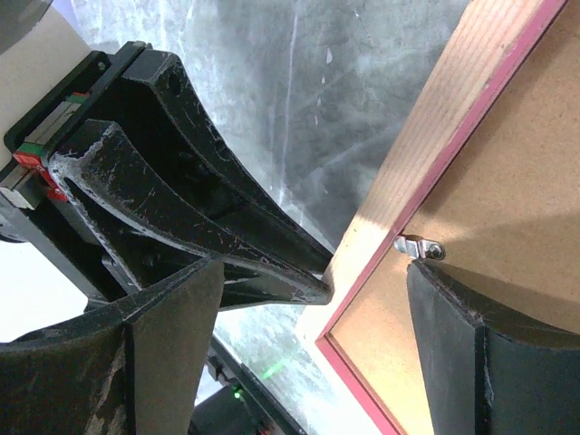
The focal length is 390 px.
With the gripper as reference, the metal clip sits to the right.
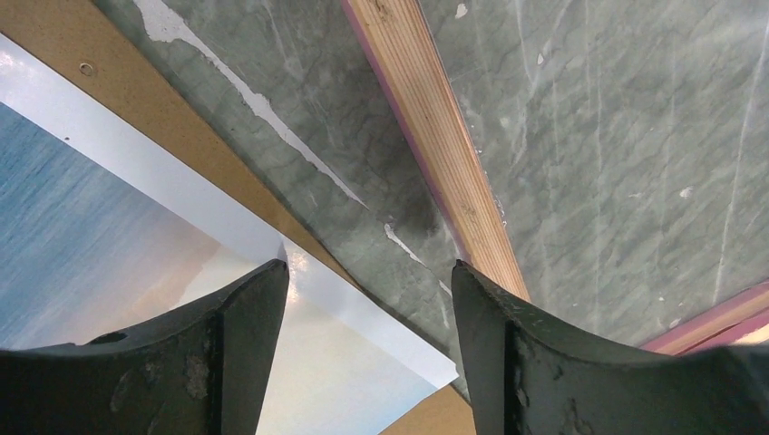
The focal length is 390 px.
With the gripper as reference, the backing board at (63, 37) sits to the left.
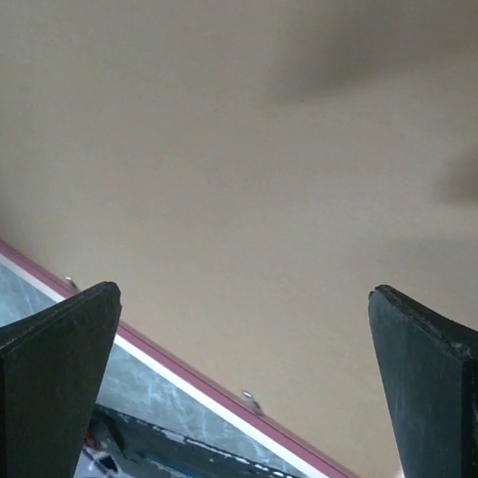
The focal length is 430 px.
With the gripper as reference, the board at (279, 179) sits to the right.
